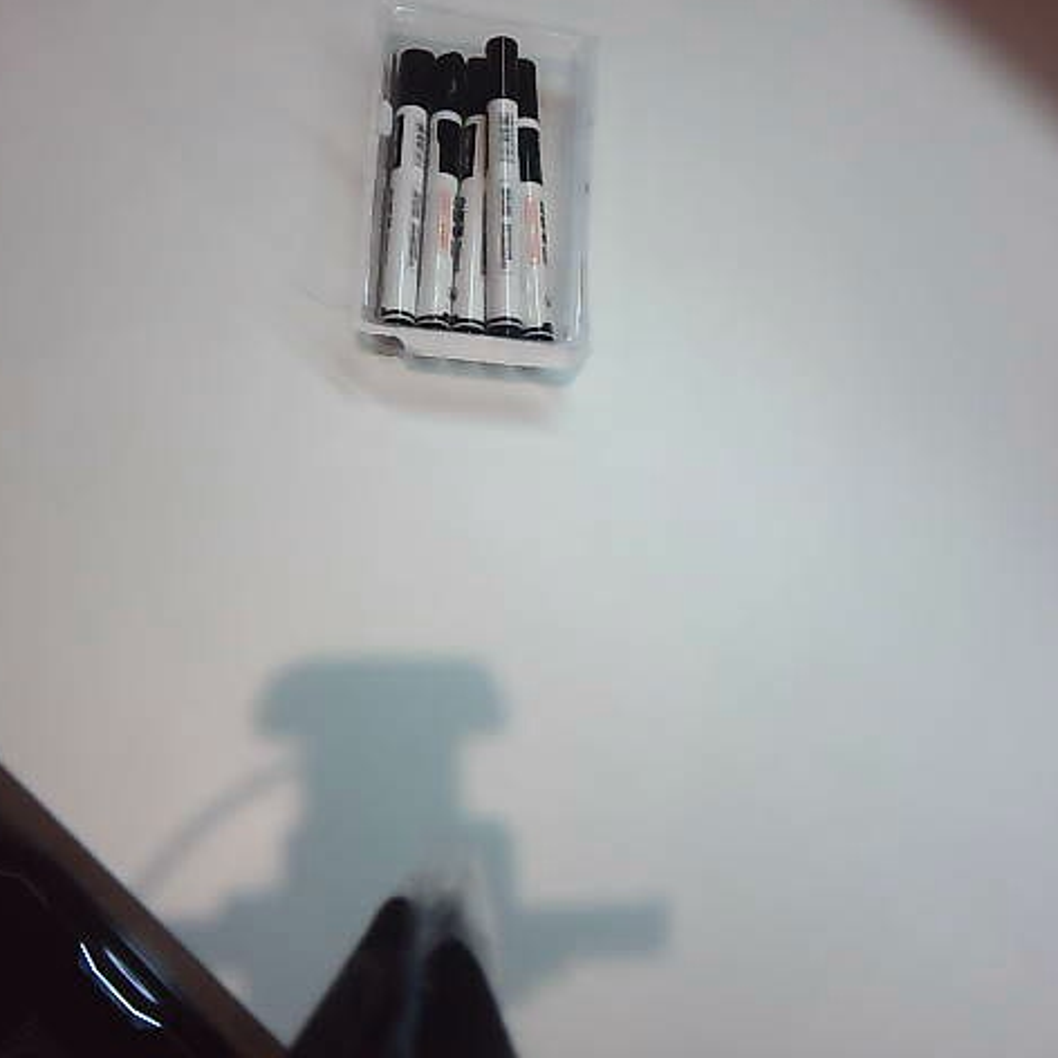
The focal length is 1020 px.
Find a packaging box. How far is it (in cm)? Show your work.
Pixel: (565, 75)
Opposite edges: (367, 188), (587, 198)
Apparent size = sqrt((587 - 367)^2 + (198 - 188)^2) = 220 px
Actual size ≈ 10.4 cm
Depth = focal length * actual size / apparent size = 1020 * 10.4 / 220 = 48.2 cm
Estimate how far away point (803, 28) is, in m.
0.538
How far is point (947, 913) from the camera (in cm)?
43.3
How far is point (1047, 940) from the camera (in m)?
0.438
